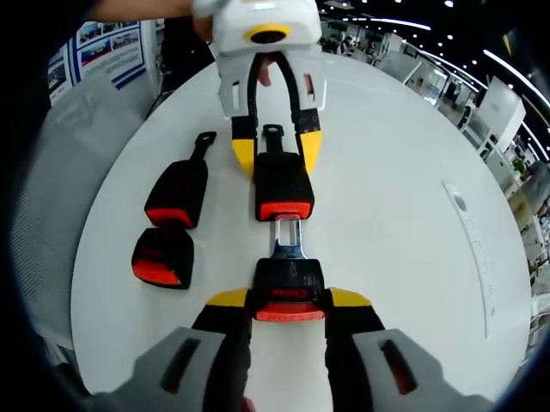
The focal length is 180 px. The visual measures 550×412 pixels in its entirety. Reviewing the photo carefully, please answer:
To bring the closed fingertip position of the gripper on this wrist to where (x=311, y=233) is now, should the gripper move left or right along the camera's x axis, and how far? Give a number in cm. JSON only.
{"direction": "right", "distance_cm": 2.3}

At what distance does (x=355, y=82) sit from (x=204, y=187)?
646 mm

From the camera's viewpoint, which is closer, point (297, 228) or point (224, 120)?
point (297, 228)

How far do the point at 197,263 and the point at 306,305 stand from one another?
0.314 ft

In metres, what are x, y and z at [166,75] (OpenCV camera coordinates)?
(-1.011, -1.172, 1.011)

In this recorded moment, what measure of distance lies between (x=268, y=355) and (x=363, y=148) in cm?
28.3

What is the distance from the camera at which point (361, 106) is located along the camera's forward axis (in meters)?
0.357

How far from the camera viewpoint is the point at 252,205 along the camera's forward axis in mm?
176

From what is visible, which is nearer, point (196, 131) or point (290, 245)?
point (290, 245)

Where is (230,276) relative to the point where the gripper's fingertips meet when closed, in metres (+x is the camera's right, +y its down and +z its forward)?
(-0.046, -0.007, 0.011)

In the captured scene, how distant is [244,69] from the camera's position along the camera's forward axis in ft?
0.400

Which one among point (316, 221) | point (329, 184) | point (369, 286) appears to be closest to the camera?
point (369, 286)

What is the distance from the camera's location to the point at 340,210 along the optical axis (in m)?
0.181

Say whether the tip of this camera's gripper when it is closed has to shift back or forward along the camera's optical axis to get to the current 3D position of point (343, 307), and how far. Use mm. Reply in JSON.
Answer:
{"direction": "back", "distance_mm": 45}

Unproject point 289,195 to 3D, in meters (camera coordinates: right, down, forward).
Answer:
(0.006, -0.012, 0.150)

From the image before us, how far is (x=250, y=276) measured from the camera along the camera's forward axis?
13.8 centimetres

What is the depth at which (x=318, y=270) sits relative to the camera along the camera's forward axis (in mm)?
125

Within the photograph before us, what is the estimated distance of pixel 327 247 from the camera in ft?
0.517

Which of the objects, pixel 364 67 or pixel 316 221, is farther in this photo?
pixel 364 67

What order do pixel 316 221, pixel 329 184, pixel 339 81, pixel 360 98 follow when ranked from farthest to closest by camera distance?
pixel 339 81
pixel 360 98
pixel 329 184
pixel 316 221

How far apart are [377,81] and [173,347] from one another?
0.993m

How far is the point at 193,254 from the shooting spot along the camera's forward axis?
137 mm

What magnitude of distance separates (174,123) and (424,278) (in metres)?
0.442

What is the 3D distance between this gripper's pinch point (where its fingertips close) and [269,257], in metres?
0.035

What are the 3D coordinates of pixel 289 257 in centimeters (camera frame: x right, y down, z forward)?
(0.6, 3.8, 13.9)

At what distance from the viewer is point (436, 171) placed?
0.821ft

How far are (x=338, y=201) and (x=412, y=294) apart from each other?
0.428 ft
